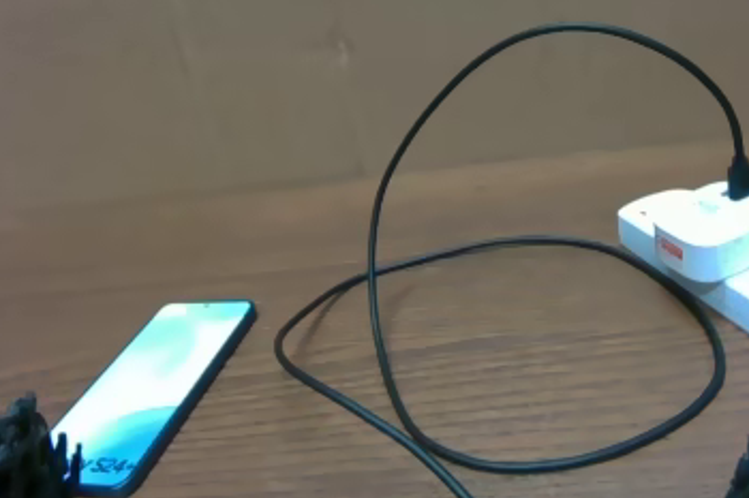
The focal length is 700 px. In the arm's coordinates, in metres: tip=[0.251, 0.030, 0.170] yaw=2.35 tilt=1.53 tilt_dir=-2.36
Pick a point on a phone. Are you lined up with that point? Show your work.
Phone: pixel (123, 422)
Where the gripper would land if lowered straight down: below the image
Offset right in the image ≈ -0.199 m
Offset up in the image ≈ 0.215 m
Image right, in the arm's axes = (cos(yaw), sin(yaw)) = (cos(2.35), sin(2.35)) = (-0.703, 0.711)
Image up, in the arm's axes = (-sin(yaw), cos(yaw)) = (-0.711, -0.703)
Move = offset right · image right + offset up · image up = -0.199 · (-0.703, 0.711) + 0.215 · (-0.711, -0.703) = (-0.013, -0.293) m
Goal = tip + move = (0.251, 0.030) + (-0.013, -0.293) = (0.238, -0.263) m
Distance to move = √((-0.013)² + (-0.293)²) = 0.293 m
Lined up (within 0.02 m)? 0.293 ≥ 0.02, so no
